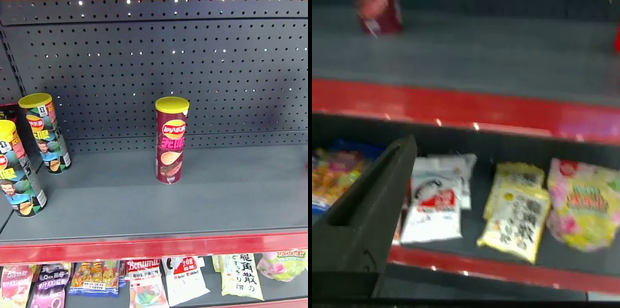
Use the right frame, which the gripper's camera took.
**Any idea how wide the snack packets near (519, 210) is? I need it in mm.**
120 millimeters

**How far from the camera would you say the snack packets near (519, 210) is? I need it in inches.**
27.0 inches

